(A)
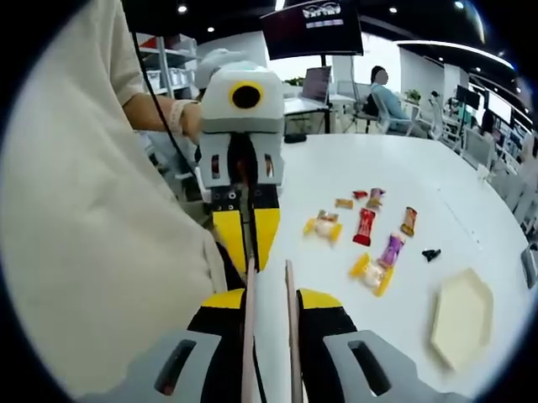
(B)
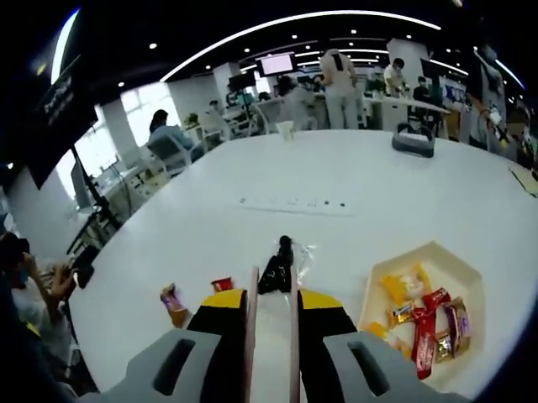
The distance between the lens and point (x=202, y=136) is 120.8 inches.
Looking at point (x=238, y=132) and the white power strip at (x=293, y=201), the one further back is point (x=238, y=132).
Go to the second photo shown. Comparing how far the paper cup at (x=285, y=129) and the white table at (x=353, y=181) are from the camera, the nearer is the white table.
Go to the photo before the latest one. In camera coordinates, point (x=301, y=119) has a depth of 124.0 inches.
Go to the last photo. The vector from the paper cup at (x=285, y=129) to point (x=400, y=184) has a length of 20.6 inches.
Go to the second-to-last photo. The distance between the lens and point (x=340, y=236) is 13.1 inches.
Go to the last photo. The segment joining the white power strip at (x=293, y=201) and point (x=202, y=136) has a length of 130.2 inches.
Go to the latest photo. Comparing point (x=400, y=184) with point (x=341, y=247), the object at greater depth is point (x=400, y=184).
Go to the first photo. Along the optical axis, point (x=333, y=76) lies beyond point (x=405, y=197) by 119.3 inches.
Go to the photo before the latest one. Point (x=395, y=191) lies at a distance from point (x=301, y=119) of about 126.9 inches.
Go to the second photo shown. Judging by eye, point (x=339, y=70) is 54.0 inches from the camera.
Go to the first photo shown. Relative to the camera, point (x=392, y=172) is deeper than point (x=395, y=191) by 2.8 inches.
